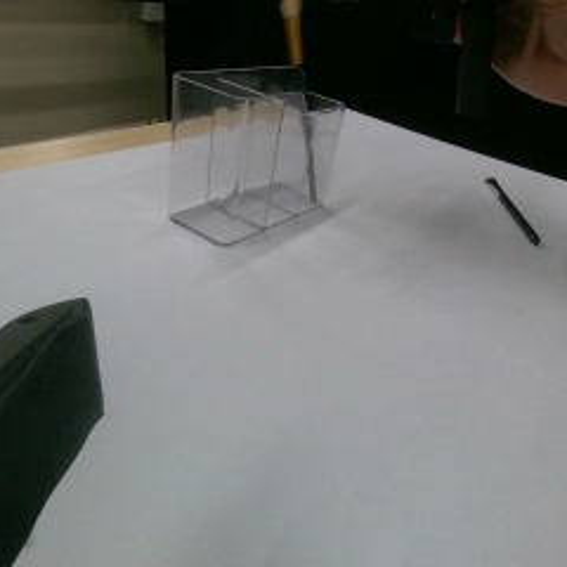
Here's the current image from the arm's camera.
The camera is 0.174 metres above the work surface.
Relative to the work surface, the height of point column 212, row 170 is 0.050 metres.
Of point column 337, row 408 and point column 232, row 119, point column 232, row 119 is higher.
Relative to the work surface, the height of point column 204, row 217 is 0.016 metres.
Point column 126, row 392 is 0.000 metres above the work surface.
